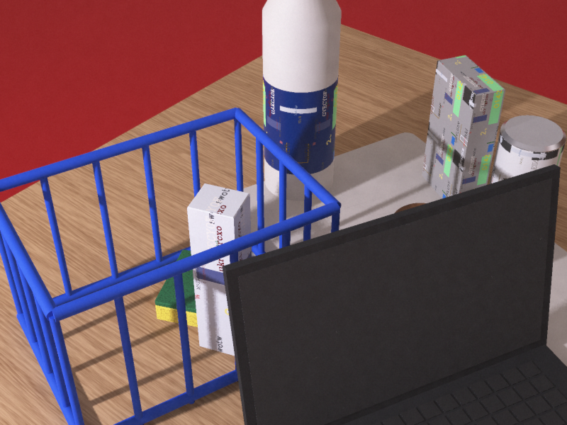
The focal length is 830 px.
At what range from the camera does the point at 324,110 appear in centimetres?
95.5

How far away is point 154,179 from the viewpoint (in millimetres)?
1061

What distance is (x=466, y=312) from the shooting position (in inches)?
29.89

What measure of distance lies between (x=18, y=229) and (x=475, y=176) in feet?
1.794

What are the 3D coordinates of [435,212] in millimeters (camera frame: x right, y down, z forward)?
(128, 0, 695)

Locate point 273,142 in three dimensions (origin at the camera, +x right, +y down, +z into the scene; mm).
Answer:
(-10, -69, 813)

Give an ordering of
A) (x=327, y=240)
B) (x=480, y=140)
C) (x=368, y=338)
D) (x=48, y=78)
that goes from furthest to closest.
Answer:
(x=48, y=78)
(x=480, y=140)
(x=368, y=338)
(x=327, y=240)

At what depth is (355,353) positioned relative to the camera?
0.720 m

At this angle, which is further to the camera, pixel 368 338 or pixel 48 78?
pixel 48 78

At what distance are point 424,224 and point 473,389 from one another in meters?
0.190

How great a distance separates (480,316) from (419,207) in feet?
0.479

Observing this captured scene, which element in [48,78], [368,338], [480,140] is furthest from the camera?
[48,78]

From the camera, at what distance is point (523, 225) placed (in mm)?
745

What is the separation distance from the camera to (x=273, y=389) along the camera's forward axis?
0.697 metres

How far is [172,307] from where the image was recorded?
84.9 centimetres

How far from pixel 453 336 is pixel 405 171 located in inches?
13.90

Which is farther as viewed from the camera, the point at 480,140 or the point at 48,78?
the point at 48,78

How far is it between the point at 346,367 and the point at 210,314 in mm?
153

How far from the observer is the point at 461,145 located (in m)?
0.956

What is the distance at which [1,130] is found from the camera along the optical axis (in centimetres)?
272.3

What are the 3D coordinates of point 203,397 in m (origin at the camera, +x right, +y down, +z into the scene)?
(-0.076, 0.177, 0.789)

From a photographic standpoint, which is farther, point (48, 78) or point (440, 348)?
point (48, 78)

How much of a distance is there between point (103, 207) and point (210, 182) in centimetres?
23.9
